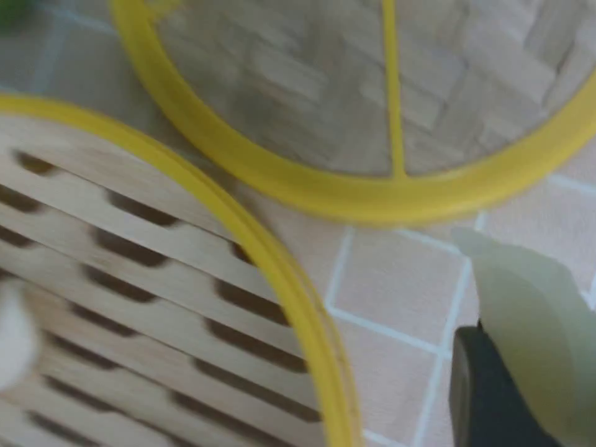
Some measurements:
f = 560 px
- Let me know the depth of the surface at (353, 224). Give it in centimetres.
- 25.3 cm
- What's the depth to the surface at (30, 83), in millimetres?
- 276 mm
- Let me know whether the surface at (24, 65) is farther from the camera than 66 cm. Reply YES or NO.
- NO
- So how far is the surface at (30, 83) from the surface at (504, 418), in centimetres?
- 26.5 cm
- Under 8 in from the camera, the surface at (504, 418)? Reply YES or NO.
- YES
